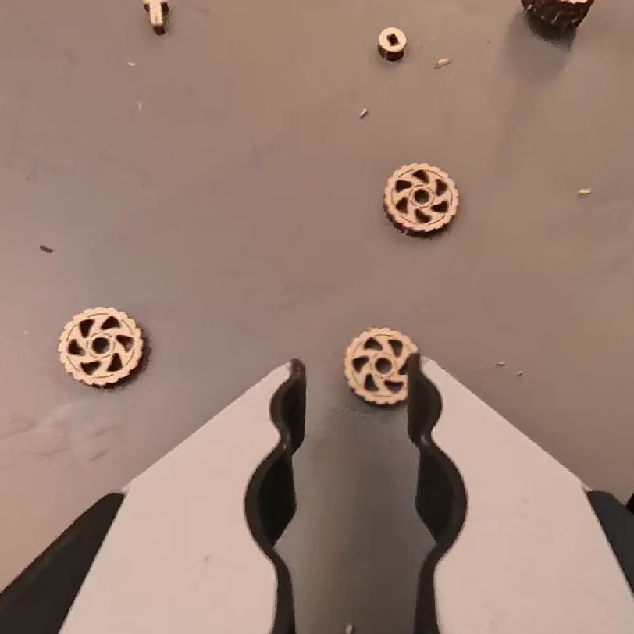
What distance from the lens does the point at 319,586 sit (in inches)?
6.03

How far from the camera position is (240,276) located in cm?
18.4

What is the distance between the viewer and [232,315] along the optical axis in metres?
0.180

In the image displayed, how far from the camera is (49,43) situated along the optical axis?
210 mm

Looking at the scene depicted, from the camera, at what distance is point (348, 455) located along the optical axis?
0.545 ft

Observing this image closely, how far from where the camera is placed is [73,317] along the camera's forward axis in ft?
0.573

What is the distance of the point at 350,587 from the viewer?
0.502ft

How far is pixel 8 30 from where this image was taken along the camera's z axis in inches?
8.33
